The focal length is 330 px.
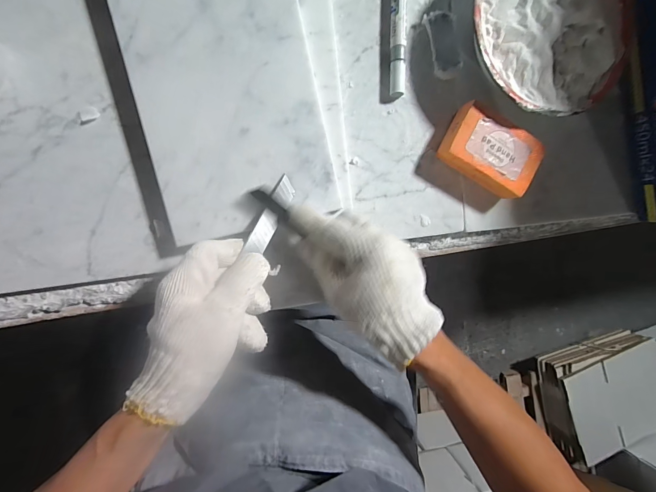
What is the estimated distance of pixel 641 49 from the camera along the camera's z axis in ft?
1.176

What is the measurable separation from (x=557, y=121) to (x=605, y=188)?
113mm

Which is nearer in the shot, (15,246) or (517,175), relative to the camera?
(15,246)

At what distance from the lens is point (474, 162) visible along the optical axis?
1.060 feet

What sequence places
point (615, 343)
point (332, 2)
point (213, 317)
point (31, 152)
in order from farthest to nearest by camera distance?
point (615, 343)
point (332, 2)
point (31, 152)
point (213, 317)

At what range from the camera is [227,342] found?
243 mm

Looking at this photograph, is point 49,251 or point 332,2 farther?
point 332,2

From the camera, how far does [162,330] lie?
0.231 m

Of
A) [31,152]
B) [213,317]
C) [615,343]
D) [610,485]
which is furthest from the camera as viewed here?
[615,343]

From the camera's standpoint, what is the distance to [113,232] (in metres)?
0.298

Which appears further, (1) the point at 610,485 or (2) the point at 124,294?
(1) the point at 610,485

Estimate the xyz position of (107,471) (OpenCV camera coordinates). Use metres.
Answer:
(-0.146, 0.149, 0.221)

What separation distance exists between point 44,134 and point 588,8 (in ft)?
1.625

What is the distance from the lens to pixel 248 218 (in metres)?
0.300

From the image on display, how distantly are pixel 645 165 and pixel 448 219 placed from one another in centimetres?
24.1

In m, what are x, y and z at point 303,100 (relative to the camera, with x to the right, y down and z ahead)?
(-0.022, -0.130, 0.299)

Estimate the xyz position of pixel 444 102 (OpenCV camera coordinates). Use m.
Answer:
(0.121, -0.149, 0.347)

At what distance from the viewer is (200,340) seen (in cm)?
23.1

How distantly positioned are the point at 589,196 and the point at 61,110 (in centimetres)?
55.0

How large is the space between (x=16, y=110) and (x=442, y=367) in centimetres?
40.5

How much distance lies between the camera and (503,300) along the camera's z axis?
1298 mm

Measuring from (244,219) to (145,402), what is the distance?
156 millimetres

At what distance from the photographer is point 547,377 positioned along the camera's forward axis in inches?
46.34
